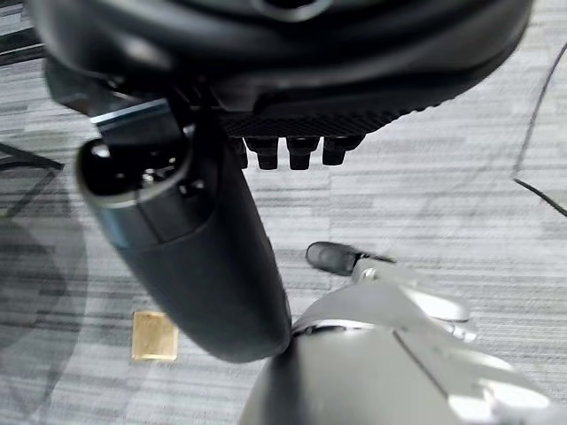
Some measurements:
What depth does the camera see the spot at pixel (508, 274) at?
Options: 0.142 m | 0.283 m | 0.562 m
0.562 m
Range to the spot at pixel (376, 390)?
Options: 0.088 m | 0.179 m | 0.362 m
0.088 m
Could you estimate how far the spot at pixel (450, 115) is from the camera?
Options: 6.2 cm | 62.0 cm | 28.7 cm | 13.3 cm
62.0 cm
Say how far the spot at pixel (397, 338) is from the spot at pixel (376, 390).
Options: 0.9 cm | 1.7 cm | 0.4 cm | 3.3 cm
3.3 cm
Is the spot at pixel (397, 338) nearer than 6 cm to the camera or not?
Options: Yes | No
No
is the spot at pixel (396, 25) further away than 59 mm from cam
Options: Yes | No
No
